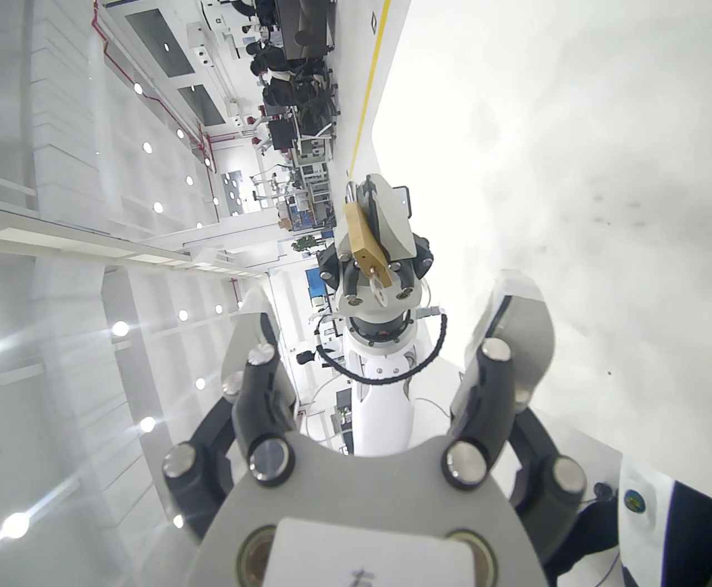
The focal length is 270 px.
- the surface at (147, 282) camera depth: 12 feet
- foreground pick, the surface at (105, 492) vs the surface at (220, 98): The surface at (105, 492)
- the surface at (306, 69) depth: 12 feet
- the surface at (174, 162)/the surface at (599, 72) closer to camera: The surface at (599, 72)
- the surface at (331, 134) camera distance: 15 feet
